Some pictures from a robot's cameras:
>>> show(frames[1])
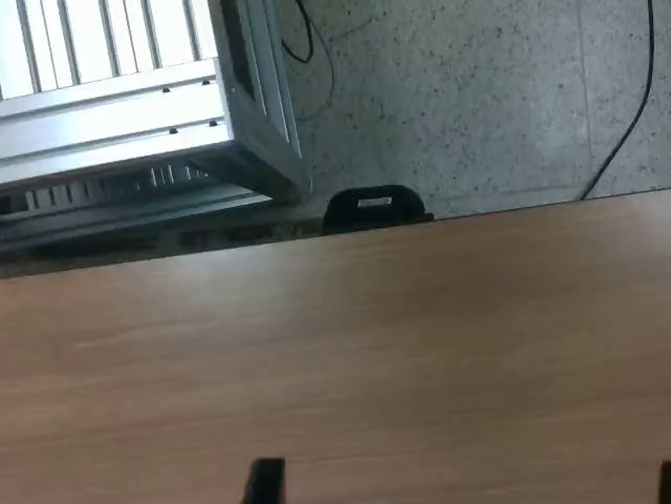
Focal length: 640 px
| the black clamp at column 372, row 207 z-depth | 84 centimetres |
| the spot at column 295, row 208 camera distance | 121 centimetres |
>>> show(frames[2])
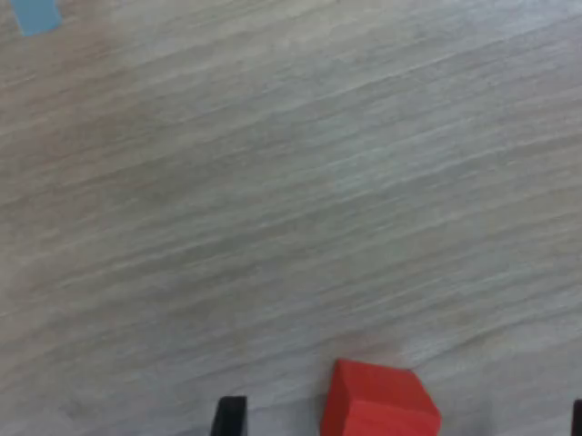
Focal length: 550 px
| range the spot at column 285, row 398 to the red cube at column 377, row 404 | 4 centimetres |
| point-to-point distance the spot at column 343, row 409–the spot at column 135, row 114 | 10 centimetres |
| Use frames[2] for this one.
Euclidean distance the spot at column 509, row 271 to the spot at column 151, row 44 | 12 centimetres |
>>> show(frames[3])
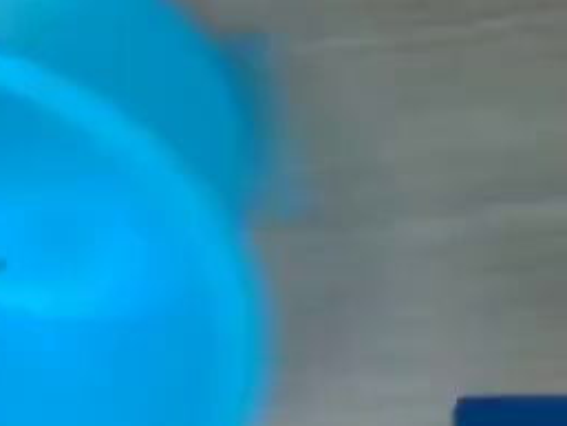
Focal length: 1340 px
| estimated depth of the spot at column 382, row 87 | 27 centimetres |
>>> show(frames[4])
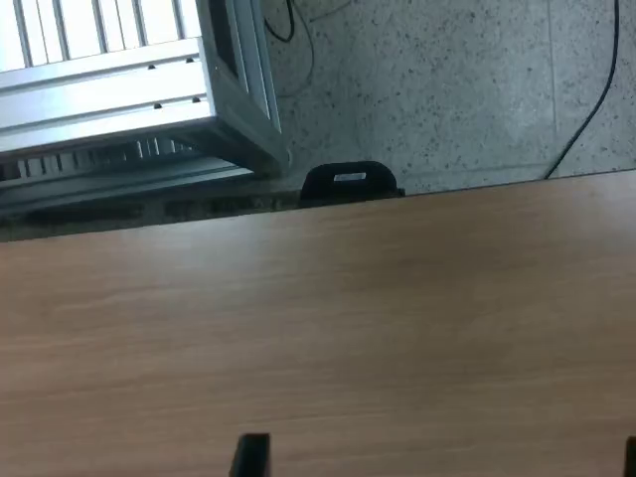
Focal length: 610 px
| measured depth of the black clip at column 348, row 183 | 84 centimetres |
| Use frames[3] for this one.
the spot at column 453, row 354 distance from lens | 30 centimetres |
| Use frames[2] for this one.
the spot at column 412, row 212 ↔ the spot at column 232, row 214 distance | 5 centimetres |
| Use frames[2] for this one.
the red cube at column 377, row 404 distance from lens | 15 centimetres |
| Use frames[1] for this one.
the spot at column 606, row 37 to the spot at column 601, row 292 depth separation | 67 centimetres |
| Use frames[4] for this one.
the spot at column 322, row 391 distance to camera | 53 centimetres |
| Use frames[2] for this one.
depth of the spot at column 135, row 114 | 15 centimetres |
